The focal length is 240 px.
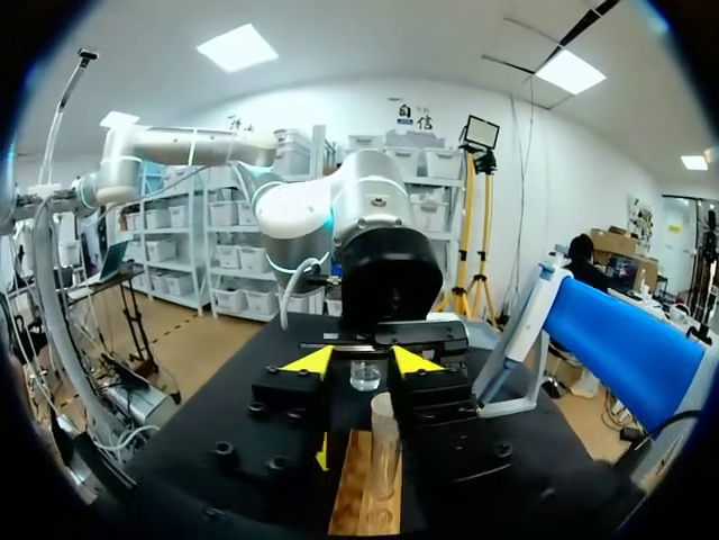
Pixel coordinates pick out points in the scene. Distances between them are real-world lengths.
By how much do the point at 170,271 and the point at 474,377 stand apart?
11.520 ft

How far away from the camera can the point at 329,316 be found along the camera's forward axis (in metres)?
0.733

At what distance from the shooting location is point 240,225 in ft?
6.396

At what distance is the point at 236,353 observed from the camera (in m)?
0.476

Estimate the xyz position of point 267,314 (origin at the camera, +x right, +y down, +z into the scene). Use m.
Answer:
(-0.912, 0.490, 2.085)

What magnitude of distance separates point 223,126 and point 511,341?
3348 mm

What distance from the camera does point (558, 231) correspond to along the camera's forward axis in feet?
6.868

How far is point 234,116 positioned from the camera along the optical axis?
2212 millimetres

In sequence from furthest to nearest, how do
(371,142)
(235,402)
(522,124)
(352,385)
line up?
1. (522,124)
2. (371,142)
3. (352,385)
4. (235,402)

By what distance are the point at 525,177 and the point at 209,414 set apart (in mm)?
2944

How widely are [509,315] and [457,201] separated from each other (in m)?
1.450

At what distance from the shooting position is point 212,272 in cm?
206.1

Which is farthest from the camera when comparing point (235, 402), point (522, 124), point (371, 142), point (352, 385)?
point (522, 124)

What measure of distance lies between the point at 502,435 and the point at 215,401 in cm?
49.7

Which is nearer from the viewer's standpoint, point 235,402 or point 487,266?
point 235,402

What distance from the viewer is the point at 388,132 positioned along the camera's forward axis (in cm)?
211.8

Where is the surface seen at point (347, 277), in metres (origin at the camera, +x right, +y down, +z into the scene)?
(-0.010, 0.009, 0.142)

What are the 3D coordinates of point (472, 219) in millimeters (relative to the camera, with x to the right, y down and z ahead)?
(1075, -424, 2162)

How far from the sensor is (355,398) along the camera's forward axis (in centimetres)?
38.0

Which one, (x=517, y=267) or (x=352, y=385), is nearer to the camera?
(x=352, y=385)

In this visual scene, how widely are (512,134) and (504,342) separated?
2.682 m

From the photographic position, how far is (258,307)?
2077mm
